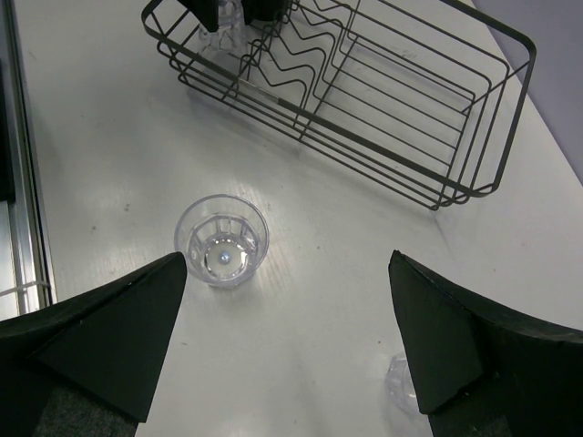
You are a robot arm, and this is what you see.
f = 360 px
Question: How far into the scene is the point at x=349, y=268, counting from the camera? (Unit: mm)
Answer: approximately 423 millimetres

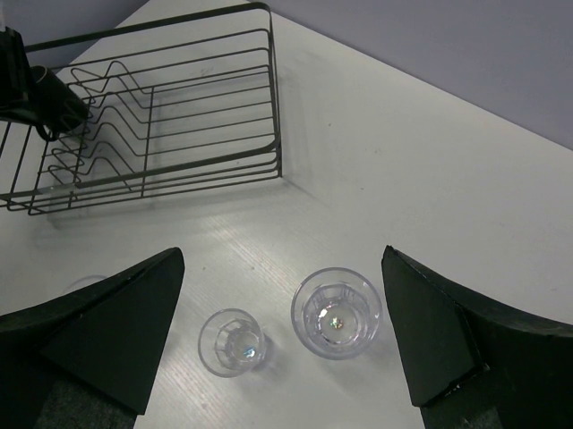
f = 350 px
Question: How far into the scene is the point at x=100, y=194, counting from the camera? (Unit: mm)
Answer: approximately 517 millimetres

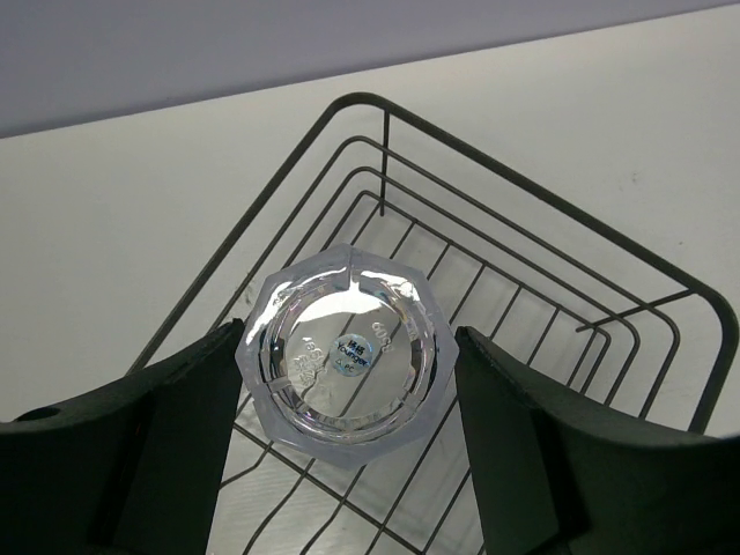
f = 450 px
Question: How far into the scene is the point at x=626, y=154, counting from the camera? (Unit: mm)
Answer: approximately 374 millimetres

